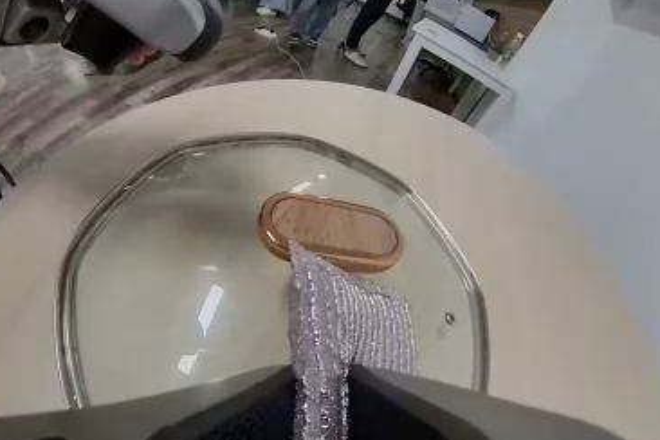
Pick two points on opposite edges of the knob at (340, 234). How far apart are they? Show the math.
Real span ≈ 7.7 cm
Edges: (257, 220), (403, 246)
Span in pixels = √((403 − 257)² + (246 − 220)²) = 148 px
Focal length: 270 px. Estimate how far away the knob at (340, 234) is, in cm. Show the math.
Distance from the camera = focal length × real span ÷ span in pixels = 270 × 7.7 ÷ 148 = 14.0 cm
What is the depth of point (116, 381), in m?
0.117
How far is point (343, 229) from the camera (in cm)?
13.4
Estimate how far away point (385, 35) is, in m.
4.019
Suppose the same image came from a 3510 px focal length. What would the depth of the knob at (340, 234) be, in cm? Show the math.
Distance from the camera = focal length × real span ÷ span in pixels = 3510 × 7.7 ÷ 148 = 182.6 cm
